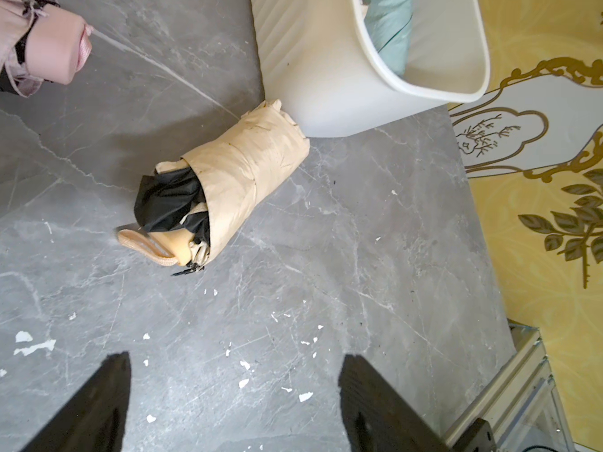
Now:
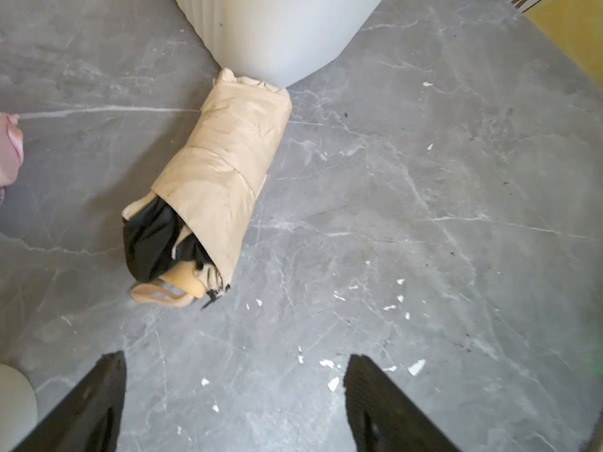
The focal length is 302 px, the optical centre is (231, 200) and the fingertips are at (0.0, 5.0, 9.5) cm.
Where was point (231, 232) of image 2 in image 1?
[231, 227]
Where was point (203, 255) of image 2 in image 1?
[204, 233]
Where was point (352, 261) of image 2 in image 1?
[293, 295]
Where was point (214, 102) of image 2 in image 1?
[259, 119]
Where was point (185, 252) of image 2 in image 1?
[192, 224]
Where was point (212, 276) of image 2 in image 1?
[201, 253]
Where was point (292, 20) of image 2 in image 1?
[346, 99]
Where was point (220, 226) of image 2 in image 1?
[227, 218]
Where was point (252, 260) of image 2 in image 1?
[223, 256]
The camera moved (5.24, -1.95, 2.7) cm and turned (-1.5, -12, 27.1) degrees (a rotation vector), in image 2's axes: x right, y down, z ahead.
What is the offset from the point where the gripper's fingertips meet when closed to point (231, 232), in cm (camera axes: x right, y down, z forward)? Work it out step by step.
In image 1: (231, 227)
Lens distortion: small
With the camera's turn undone = (231, 227) rotated by (1.5, 12, -27.1) degrees = (304, 202)
Parallax in x = 304 − 231 = 73 px
Pixels from centre = 304 − 231 = 73 px
Depth = (focal length × move right − pixels from centre × move ahead) ÷ parallax = (302 × 5.24 − 73 × 2.7) ÷ 73 = (1582.48 − 197.1) ÷ 73 = 1385.38 ÷ 73 = 19.0 cm
Right of the camera = (x − centre x) × depth ÷ focal length = (231 − 231) × 19.0 ÷ 302 = 0.0 cm
Down from the camera = (y − centre y) × depth ÷ focal length = (232 − 200) × 19.0 ÷ 302 = 2.0 cm
Offset = (right, down, depth) − fingertips = (0.0, 2.0, 19.0) − (0.0, 5.0, 9.5) = (0.0, -3.0, 9.5) cm
If I closed now, would that point be between the fingertips? no
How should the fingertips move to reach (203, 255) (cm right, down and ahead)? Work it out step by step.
In image 1: (204, 233)
Lens distortion: small
With the camera's turn undone = (204, 233) rotated by (1.5, 12, -27.1) degrees = (281, 219)
Parallax in x = 281 − 203 = 78 px
Pixels from centre = 281 − 231 = 50 px
Depth = (focal length × move right − pixels from centre × move ahead) ÷ parallax = (302 × 5.24 − 50 × 2.7) ÷ 78 = (1582.48 − 135) ÷ 78 = 1447.48 ÷ 78 = 18.6 cm
Right of the camera ≈ -1.7 cm
Down from the camera ≈ 3.1 cm
Offset = (right, down, depth) − fingertips = (-1.7, 3.1, 18.6) − (0.0, 5.0, 9.5) = (-1.7, -1.9, 9.1) cm
If I closed now, would that point be between the fingertips? no
